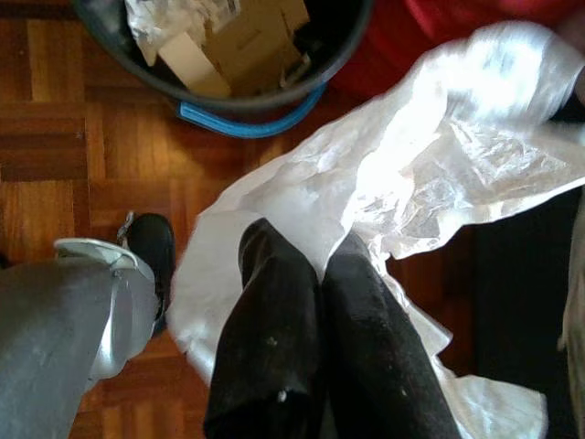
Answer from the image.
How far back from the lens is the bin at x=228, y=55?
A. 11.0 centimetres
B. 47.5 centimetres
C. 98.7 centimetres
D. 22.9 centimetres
B.

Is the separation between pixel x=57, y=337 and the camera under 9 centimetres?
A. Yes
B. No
B.

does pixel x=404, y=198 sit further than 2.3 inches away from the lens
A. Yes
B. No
A.

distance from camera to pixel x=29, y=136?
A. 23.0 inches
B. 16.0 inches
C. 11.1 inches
A.

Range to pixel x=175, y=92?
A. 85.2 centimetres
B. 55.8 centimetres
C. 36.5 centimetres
C.

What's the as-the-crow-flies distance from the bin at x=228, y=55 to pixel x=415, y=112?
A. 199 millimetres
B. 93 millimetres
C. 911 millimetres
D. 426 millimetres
D.

